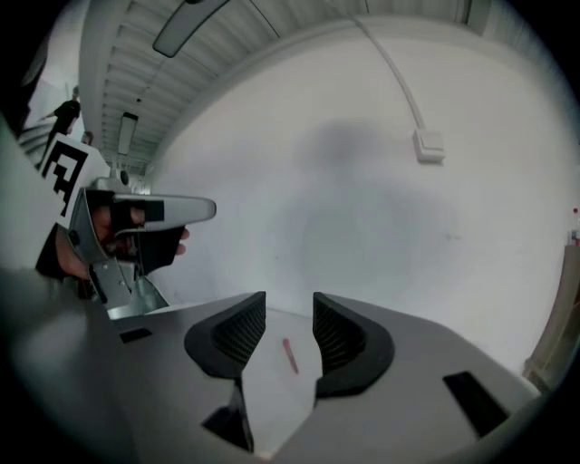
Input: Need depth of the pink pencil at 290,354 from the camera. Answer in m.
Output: ~0.314 metres
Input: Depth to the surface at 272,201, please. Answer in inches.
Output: ~21.0 inches
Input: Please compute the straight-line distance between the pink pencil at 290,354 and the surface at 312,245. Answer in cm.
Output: ~35.0 centimetres
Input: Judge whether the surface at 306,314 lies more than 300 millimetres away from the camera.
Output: yes
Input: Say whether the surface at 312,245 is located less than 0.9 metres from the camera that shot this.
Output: yes
